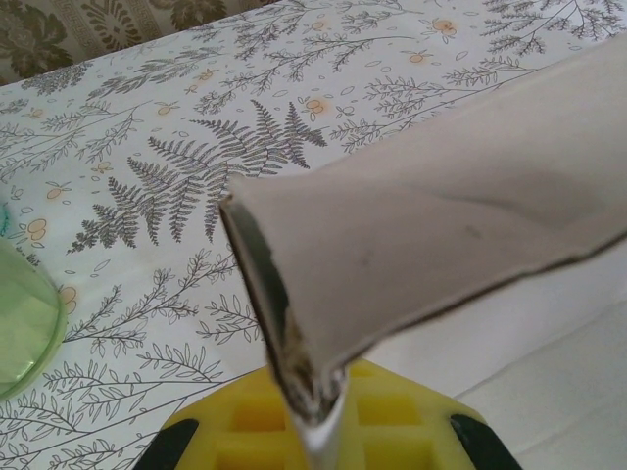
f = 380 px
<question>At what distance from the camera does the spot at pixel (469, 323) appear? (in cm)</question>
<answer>15.4 cm.</answer>
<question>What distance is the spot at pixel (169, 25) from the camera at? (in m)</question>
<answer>0.332 m.</answer>
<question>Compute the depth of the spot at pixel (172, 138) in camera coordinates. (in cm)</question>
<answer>24.9 cm.</answer>
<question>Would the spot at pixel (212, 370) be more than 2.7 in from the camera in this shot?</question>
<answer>Yep.</answer>
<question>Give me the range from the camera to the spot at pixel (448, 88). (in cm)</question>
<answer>23.7 cm.</answer>
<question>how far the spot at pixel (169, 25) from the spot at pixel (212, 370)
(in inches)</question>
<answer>12.1 in.</answer>
